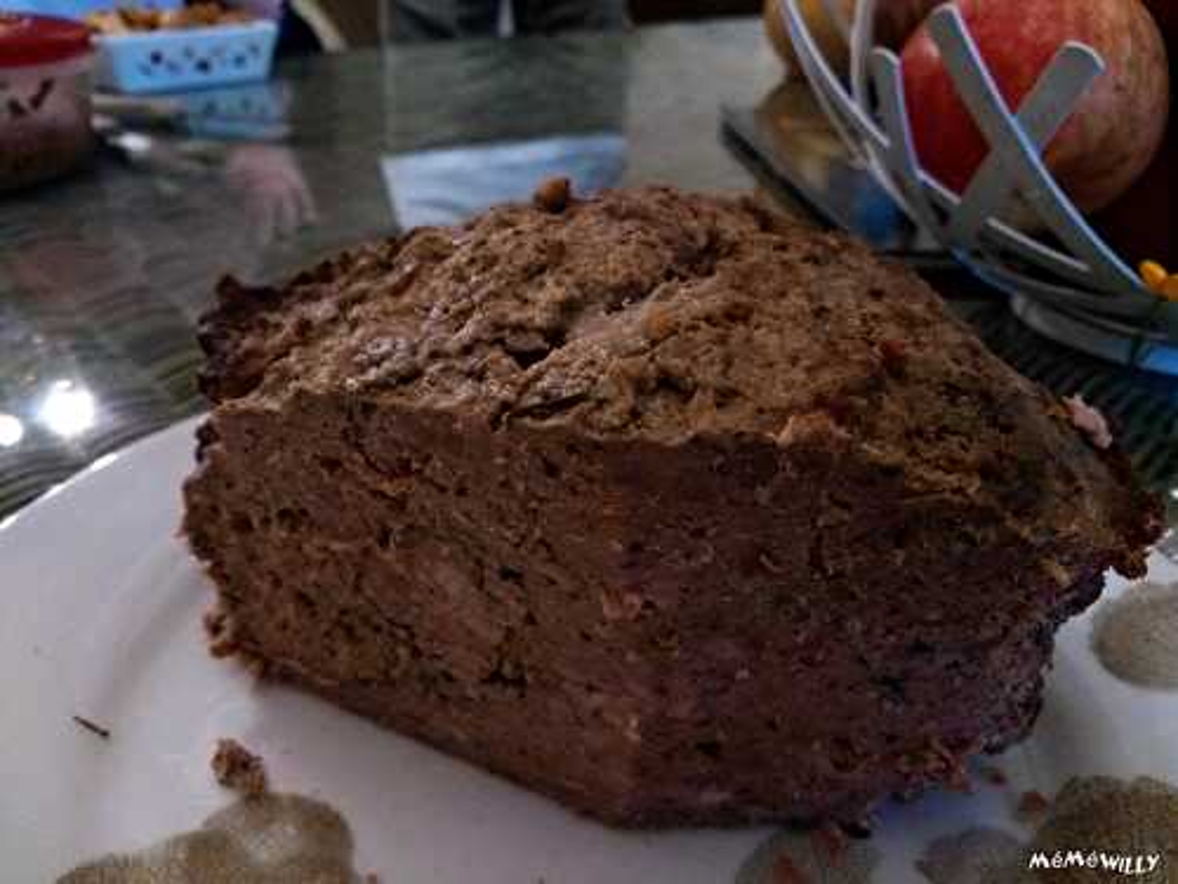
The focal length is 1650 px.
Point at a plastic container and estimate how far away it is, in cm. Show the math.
Position in the image: (187, 57)
Edges: (97, 67), (274, 48)
Apparent size = √((274 - 97)² + (67 - 48)²) = 178 px
True size ≈ 14.0 cm
Depth = focal length · true size / apparent size = 1650 · 14.0 / 178 = 129.8 cm
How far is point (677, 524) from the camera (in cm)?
69.2
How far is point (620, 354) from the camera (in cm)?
70.4
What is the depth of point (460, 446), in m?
0.71
